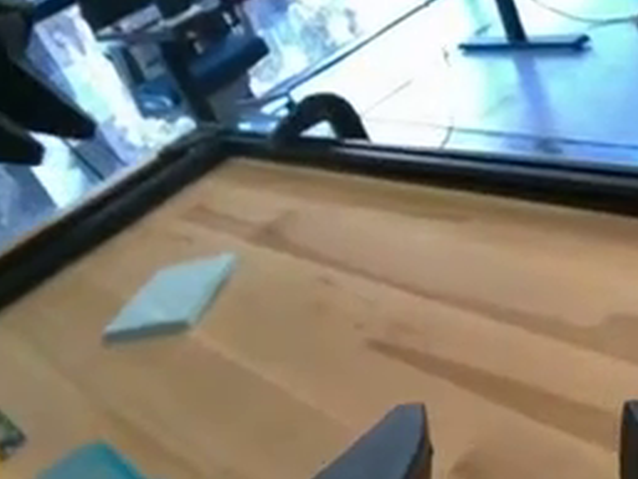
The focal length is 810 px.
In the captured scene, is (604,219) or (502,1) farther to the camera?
(502,1)

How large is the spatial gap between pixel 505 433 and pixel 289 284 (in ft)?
0.778

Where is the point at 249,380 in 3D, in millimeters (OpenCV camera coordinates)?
(-37, 79, 459)

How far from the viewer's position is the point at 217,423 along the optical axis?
0.438m

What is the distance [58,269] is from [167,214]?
0.107 metres

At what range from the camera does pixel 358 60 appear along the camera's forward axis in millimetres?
3820

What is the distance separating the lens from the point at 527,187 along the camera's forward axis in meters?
0.498

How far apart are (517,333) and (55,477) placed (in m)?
0.234

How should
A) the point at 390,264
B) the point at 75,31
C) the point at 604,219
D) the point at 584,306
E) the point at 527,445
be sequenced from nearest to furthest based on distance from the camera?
the point at 527,445
the point at 584,306
the point at 604,219
the point at 390,264
the point at 75,31

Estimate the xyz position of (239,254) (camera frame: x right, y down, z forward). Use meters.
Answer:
(-0.056, 0.012, 0.619)

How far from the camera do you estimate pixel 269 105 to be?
3.715 metres

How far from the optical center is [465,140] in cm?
289.2

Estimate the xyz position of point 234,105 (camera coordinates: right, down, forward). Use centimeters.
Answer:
(-33.6, -56.2, 357.3)

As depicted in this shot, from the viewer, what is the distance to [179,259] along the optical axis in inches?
26.06

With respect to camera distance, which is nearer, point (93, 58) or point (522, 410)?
point (522, 410)

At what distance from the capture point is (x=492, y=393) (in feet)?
1.169

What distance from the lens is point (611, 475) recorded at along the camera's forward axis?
285 mm

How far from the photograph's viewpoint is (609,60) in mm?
2936

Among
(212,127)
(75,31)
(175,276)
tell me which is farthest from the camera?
(75,31)

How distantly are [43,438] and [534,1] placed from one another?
3778 mm

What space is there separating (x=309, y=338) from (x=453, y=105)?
287.8cm

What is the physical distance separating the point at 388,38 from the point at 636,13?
1171 mm

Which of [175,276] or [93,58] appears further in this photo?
[93,58]
